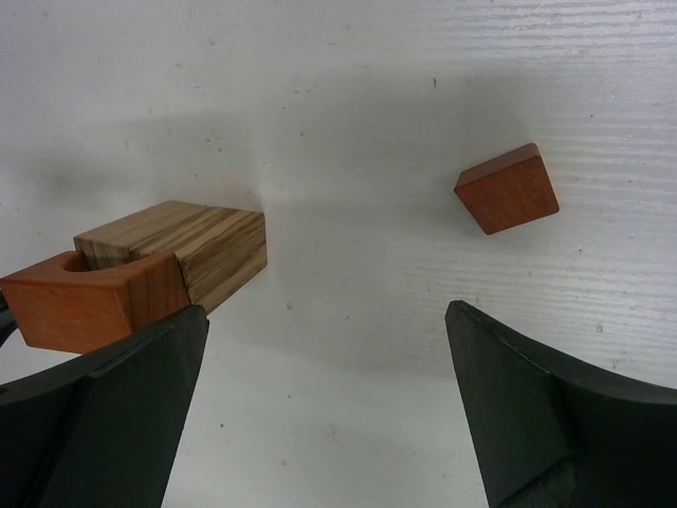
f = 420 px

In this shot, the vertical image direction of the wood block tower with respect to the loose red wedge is down.
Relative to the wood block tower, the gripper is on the right.
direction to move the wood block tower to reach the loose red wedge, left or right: right
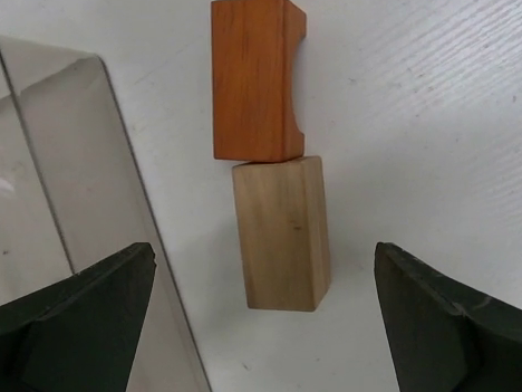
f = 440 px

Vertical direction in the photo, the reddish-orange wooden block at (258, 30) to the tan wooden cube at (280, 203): down.
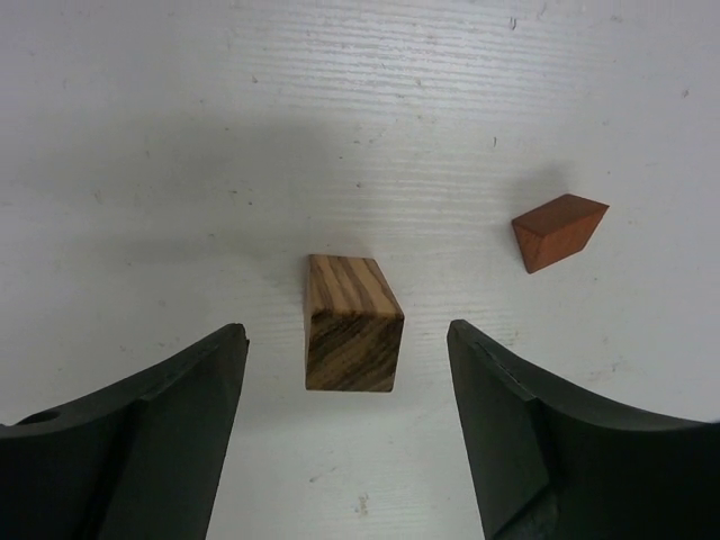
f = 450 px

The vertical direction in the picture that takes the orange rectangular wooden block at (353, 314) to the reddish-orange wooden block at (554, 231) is up.
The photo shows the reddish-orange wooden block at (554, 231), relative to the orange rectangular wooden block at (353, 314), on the right.
